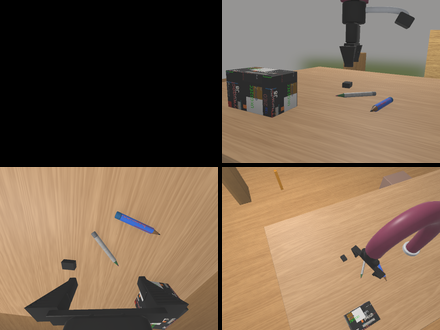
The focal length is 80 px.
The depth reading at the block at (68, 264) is 0.210 m.
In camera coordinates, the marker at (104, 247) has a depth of 0.192 m.
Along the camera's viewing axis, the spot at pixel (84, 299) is 0.307 m out.
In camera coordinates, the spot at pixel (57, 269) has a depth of 0.239 m.
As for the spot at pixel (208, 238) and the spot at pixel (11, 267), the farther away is the spot at pixel (11, 267).
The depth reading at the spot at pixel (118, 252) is 0.210 m.
